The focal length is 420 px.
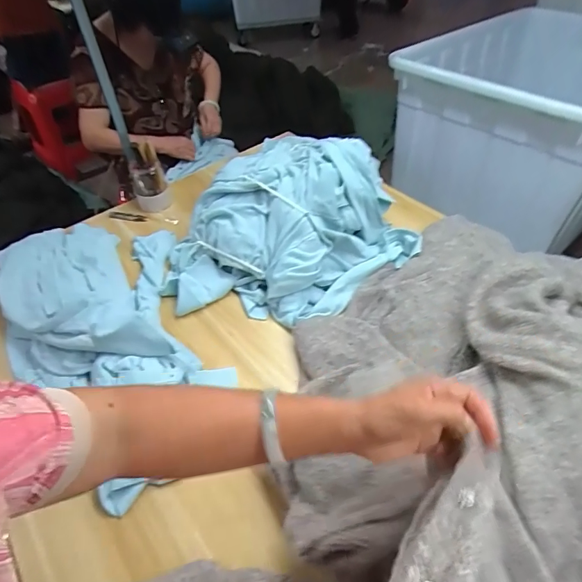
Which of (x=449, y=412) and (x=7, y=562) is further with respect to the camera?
(x=449, y=412)

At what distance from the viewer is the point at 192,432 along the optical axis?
1.152ft

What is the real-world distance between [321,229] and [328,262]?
0.214ft

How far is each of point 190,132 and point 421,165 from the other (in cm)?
82.8

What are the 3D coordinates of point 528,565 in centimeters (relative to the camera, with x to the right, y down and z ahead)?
(26.3, 30.4, 46.4)

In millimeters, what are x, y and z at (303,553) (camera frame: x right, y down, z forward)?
(14, 291, 465)

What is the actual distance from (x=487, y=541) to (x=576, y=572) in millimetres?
135

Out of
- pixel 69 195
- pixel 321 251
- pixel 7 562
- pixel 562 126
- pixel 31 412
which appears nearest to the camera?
pixel 7 562

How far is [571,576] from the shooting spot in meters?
0.472

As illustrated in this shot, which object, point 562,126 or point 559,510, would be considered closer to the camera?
point 559,510

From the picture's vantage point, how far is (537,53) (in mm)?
1587

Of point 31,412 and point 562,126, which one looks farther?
point 562,126

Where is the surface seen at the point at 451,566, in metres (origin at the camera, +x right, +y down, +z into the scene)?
(0.120, 0.206, 0.313)

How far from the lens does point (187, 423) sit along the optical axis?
34.8 centimetres

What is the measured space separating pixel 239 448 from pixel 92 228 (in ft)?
2.590

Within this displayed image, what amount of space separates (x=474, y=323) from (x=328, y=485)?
333 millimetres

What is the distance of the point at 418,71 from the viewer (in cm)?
121.6

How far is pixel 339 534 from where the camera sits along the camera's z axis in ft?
1.466

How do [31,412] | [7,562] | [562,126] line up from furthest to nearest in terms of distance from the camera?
1. [562,126]
2. [31,412]
3. [7,562]

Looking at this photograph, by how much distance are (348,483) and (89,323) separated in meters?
0.479

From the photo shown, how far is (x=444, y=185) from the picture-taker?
150.7cm

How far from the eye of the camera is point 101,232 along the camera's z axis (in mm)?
968

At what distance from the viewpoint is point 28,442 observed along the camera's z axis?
0.258 metres
